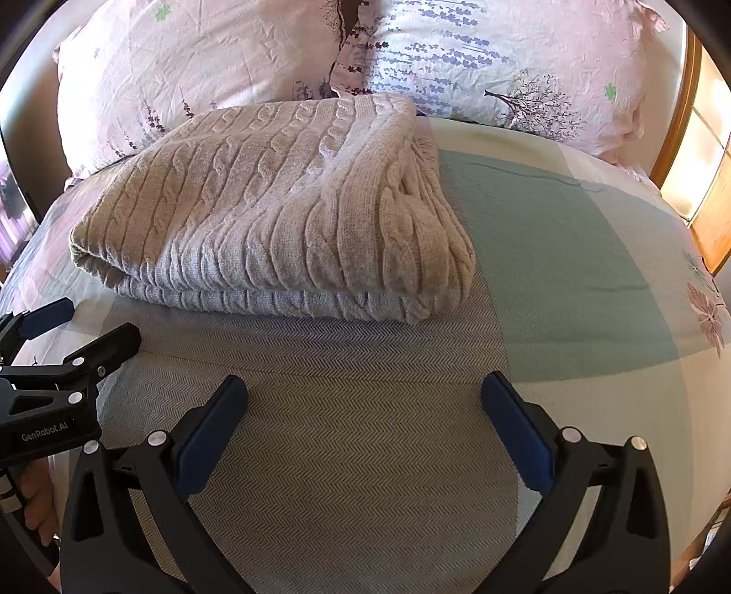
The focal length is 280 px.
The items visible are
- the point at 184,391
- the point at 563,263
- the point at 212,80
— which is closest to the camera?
the point at 184,391

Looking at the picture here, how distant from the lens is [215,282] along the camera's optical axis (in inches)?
4.32

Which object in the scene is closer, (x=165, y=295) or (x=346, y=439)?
(x=346, y=439)

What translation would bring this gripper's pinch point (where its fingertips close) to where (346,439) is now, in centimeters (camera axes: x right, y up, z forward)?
(-0.9, -2.2, -2.6)

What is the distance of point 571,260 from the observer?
0.156 metres

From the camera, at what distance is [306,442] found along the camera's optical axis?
10.3 centimetres

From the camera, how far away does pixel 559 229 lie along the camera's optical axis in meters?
0.173

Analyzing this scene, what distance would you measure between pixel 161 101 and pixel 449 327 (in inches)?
16.88

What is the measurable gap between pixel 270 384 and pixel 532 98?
0.392m

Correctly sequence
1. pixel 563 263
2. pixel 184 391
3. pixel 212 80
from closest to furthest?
1. pixel 184 391
2. pixel 563 263
3. pixel 212 80

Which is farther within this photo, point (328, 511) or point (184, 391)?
point (184, 391)

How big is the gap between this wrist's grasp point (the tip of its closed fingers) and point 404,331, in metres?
0.027

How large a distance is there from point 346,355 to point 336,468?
0.165 feet

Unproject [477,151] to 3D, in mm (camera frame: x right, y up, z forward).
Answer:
(108, 140, 232)

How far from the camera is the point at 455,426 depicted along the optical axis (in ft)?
0.346

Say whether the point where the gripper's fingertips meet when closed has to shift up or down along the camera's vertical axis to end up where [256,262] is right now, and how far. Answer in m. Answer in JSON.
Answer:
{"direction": "up", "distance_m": 0.049}

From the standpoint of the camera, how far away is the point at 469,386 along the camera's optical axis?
115 millimetres

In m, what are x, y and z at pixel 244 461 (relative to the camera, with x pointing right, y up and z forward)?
(-0.051, -0.070, 0.096)

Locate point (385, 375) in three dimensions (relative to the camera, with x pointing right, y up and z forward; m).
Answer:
(0.009, -0.035, 0.119)

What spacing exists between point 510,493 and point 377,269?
0.362 feet

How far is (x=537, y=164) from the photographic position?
228mm

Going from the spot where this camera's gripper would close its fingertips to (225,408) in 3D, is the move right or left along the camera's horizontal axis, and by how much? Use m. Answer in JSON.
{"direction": "left", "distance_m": 0.052}

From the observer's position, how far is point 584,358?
0.387ft

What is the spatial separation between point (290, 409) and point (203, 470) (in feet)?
0.163

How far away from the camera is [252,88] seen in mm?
249

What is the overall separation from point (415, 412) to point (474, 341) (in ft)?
0.147

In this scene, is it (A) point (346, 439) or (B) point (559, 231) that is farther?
(B) point (559, 231)
